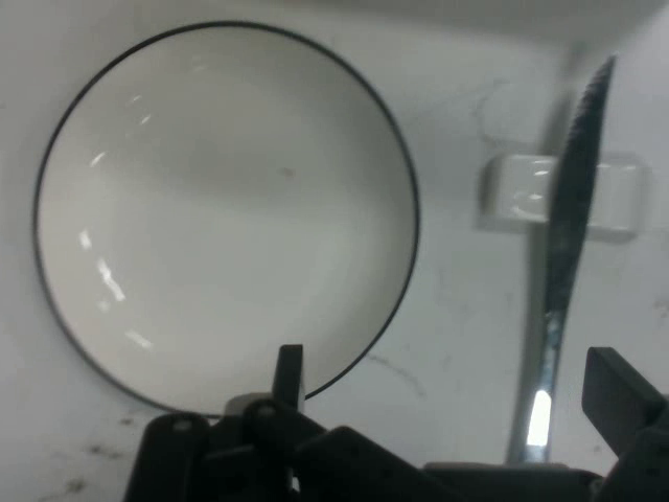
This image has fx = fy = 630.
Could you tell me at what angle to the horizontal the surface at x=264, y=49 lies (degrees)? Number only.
60
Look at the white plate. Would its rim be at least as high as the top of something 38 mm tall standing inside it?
no
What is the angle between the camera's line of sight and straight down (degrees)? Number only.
4
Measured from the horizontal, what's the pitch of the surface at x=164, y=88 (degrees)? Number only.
30
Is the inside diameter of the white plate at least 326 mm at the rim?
no
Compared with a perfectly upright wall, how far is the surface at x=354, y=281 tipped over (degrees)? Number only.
88
